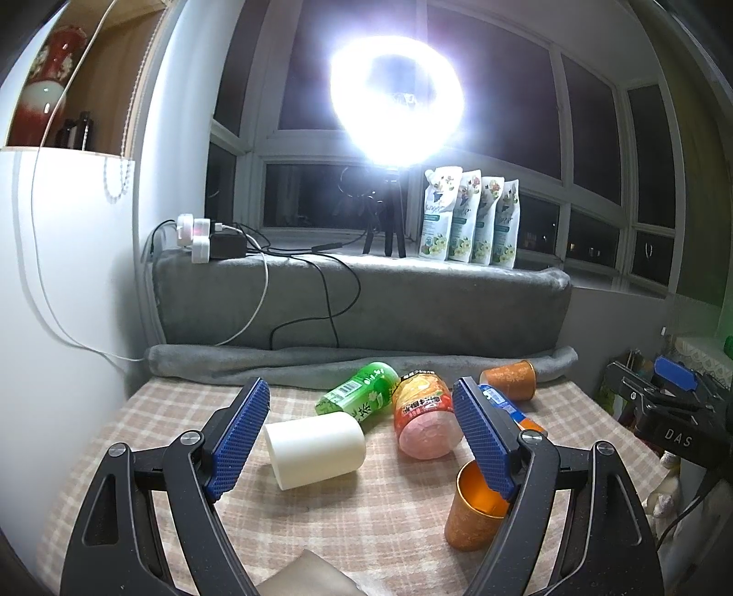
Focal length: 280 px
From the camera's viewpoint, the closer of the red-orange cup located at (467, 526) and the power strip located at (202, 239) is the red-orange cup.
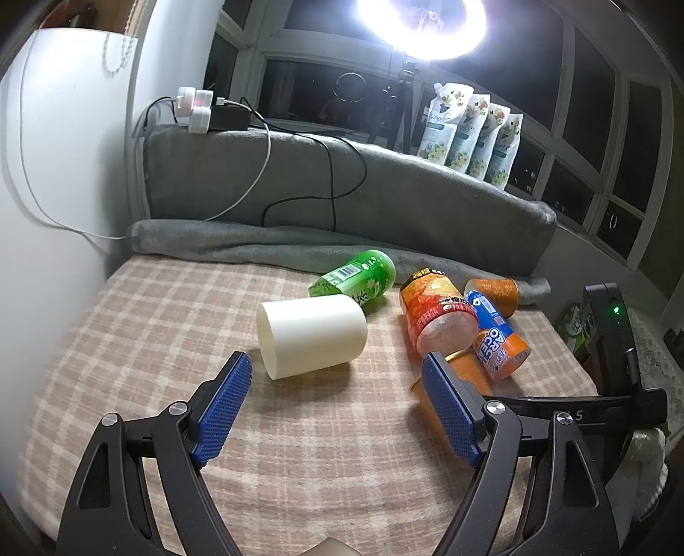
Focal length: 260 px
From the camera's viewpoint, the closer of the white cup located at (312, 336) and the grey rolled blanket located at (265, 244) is the white cup.
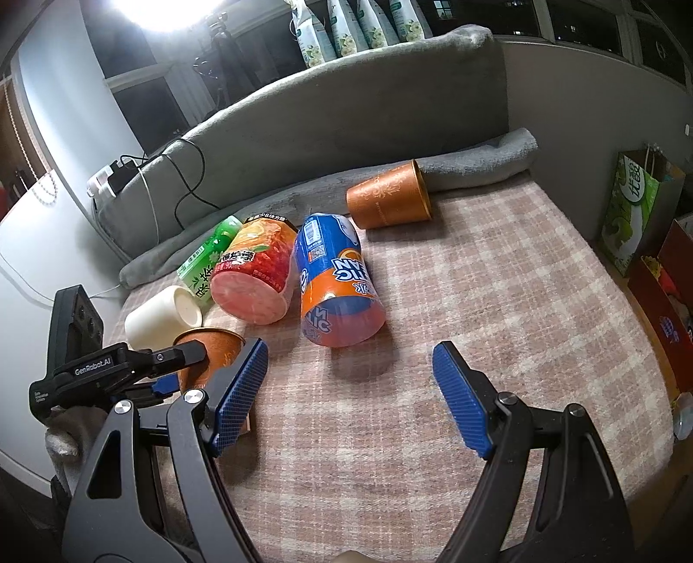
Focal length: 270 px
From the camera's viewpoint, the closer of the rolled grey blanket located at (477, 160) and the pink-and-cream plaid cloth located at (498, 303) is the pink-and-cream plaid cloth.
